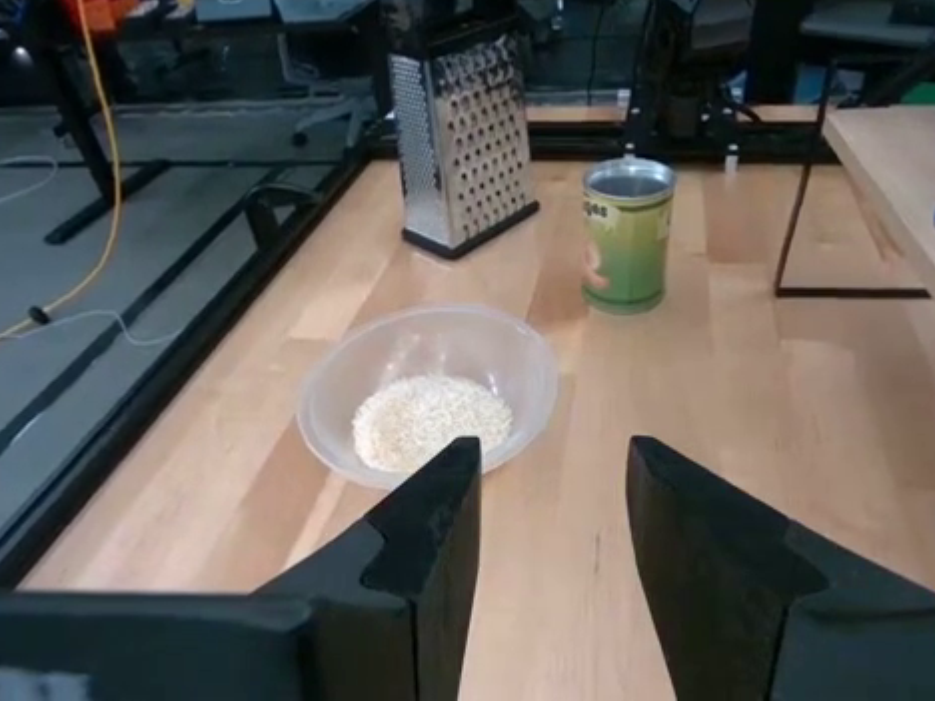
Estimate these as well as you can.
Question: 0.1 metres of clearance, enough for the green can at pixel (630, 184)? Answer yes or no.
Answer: yes

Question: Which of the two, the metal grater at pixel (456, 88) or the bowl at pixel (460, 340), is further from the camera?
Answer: metal grater

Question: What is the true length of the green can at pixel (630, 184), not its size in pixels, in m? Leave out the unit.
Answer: 0.117

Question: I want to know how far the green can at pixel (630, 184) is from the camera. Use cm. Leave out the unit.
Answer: 48.2

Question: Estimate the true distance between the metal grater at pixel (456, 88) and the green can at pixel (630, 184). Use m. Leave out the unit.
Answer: 0.165

